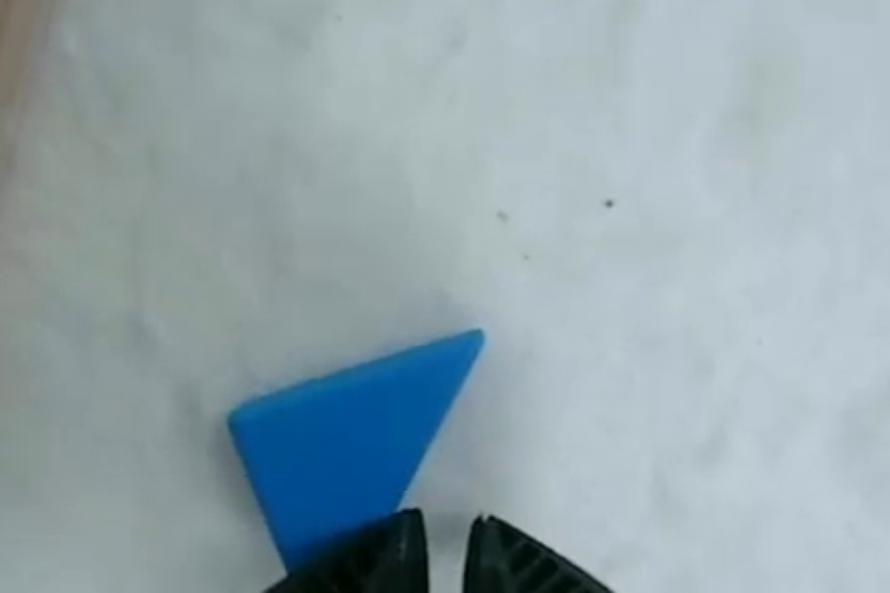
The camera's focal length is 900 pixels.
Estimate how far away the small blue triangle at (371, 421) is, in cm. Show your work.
Physical size ~ 1.8 cm
Edge pixels: (349, 368), (403, 496)
Size in pixels = sqrt((403 - 349)**2 + (496 - 368)**2) = 139 px
Depth = focal length * physical size / size in pixels = 900 * 1.8 / 139 = 11.7 cm
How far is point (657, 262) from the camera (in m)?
0.115
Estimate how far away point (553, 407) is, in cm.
11.9
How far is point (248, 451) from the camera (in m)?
0.114
